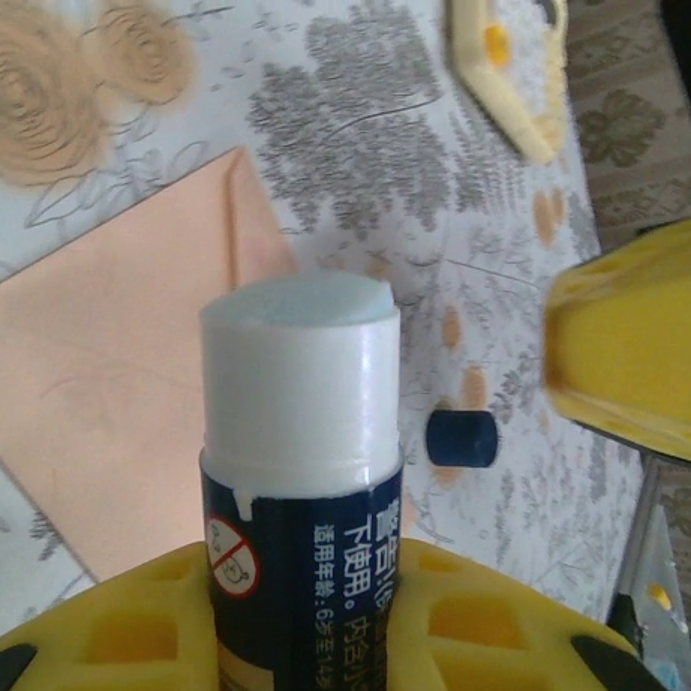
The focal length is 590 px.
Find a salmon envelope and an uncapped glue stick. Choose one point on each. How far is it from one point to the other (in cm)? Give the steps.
Salmon envelope: pixel (108, 390), depth: about 14.4 cm
Uncapped glue stick: pixel (300, 421), depth: about 6.0 cm
Offset across the image: about 4.6 cm
Depth offset = 14.4 - 6.0 = 8.4 cm
Straight-line distance = sqrt(offset across the image^2 + depth offset^2) = sqrt(4.6^2 + 8.4^2) = 9.6 cm
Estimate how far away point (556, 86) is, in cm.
37.1
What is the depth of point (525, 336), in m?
0.365
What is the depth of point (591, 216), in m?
0.507
